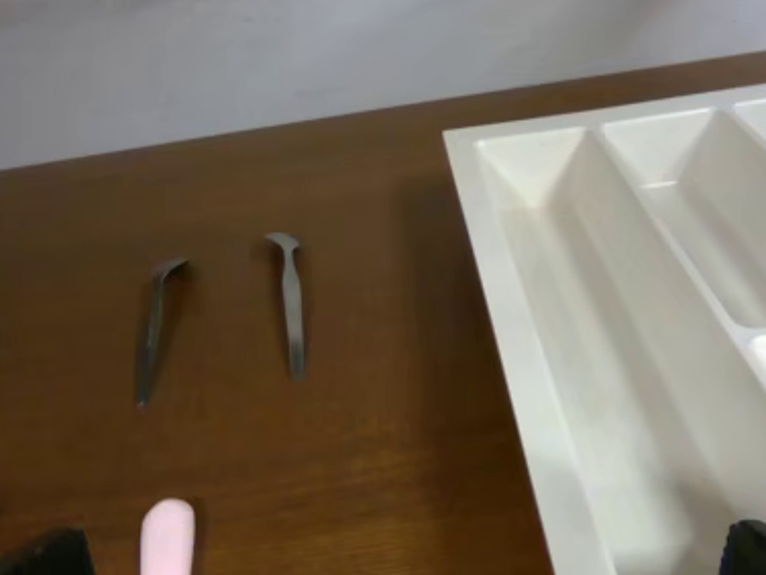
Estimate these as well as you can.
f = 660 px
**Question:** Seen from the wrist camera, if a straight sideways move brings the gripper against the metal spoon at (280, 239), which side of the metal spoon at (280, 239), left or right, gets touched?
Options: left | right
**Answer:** right

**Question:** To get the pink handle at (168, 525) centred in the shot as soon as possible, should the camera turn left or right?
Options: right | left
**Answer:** left

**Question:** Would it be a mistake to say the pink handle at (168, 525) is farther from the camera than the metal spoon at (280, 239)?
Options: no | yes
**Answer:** yes

